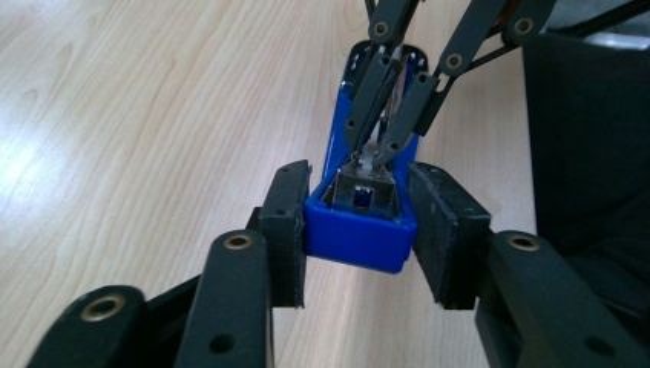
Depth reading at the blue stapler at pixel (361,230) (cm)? ~8.0 cm
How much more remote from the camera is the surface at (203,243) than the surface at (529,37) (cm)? ~7.6 cm
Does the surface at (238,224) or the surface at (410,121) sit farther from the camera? the surface at (238,224)
